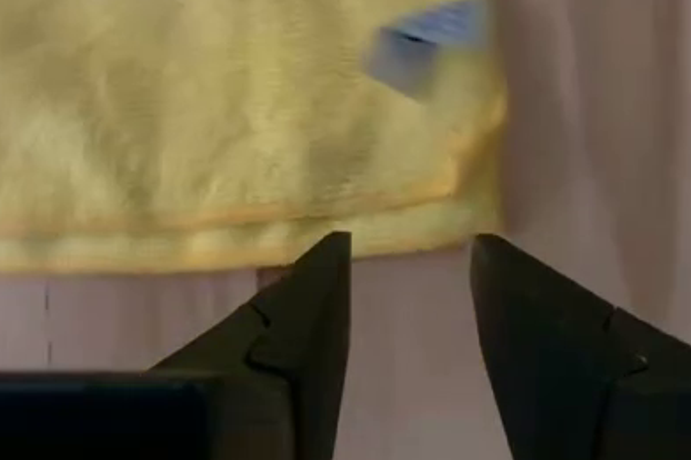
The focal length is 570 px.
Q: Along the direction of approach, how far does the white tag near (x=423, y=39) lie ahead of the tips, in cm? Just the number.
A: 6.0
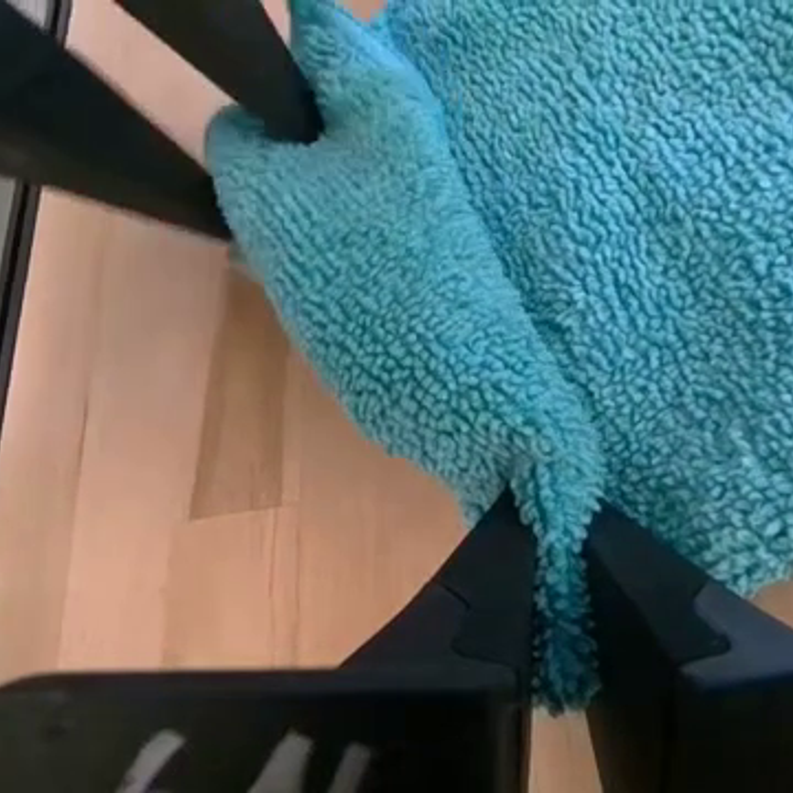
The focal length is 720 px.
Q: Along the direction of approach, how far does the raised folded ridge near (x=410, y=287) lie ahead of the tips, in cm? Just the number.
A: 2.4
